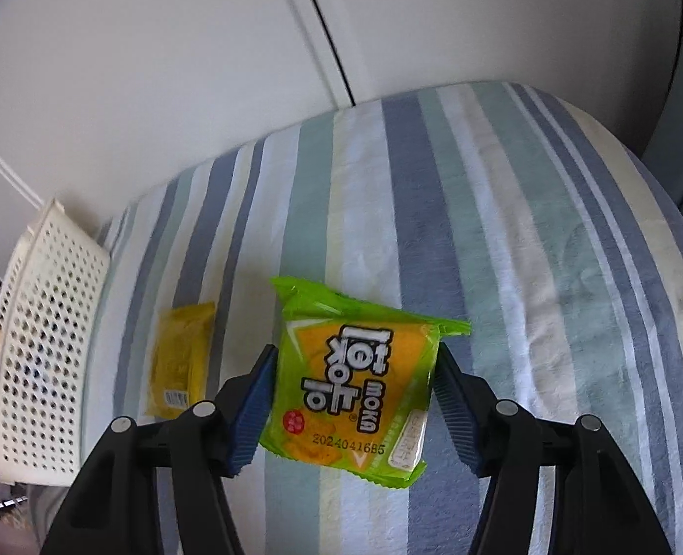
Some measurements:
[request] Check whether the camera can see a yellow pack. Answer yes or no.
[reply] Yes
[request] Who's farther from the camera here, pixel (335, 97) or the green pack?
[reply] Pixel (335, 97)
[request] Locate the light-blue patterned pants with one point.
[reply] I can't tell, because I don't see any light-blue patterned pants.
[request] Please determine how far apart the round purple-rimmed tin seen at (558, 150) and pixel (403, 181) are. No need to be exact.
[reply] No round purple-rimmed tin in view, so I can't say.
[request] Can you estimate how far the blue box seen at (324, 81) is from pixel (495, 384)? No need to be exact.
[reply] I can't tell, because I don't see any blue box.
